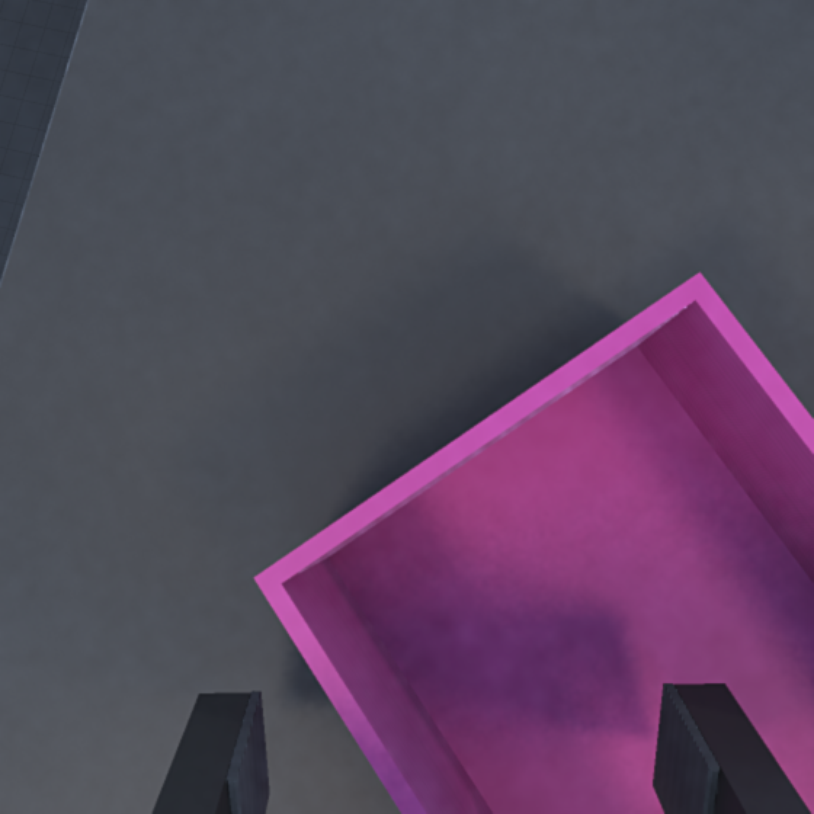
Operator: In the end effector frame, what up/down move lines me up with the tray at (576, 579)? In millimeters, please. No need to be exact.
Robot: up 18 millimeters
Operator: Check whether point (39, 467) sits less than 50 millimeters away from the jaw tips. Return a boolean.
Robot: false
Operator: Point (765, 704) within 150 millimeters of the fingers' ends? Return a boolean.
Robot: true
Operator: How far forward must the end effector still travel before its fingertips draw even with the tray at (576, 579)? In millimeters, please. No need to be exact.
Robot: 24 millimeters
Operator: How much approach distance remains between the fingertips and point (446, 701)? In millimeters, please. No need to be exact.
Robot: 17 millimeters
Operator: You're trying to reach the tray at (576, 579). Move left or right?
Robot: right
